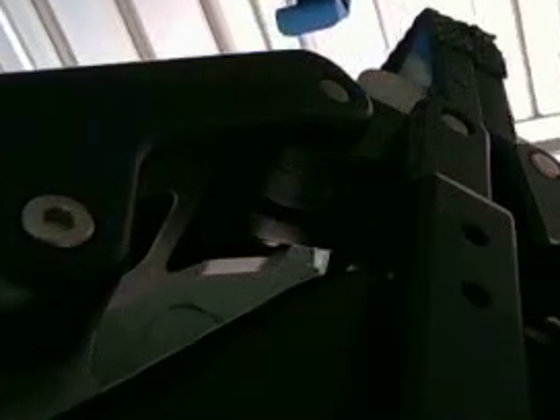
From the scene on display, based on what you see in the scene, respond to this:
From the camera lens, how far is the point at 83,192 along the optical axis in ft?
0.27

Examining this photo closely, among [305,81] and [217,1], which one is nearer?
[305,81]

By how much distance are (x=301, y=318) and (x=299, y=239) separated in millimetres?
28

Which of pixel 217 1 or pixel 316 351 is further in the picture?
pixel 217 1

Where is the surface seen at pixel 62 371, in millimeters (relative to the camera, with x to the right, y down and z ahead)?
(-19, 14, 80)

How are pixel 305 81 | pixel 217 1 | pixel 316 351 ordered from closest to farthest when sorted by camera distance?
pixel 316 351 < pixel 305 81 < pixel 217 1

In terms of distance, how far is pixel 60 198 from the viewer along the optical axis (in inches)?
3.20

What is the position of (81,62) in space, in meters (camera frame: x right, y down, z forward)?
(-0.097, -0.073, 0.414)

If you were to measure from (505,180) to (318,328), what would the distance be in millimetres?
53

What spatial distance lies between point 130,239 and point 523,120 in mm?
345

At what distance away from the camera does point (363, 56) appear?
387 millimetres

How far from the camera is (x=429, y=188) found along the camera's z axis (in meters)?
0.10

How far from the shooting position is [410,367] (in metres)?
0.07

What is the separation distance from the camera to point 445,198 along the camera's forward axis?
9.8cm

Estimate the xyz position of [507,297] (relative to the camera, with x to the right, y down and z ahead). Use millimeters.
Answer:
(25, 10, 88)

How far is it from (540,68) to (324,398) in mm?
331

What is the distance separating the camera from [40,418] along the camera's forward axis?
2.95 inches

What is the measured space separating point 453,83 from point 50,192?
0.271ft

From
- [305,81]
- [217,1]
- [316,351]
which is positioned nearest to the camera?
[316,351]

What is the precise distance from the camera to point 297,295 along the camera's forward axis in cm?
8.9

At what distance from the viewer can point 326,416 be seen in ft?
0.25
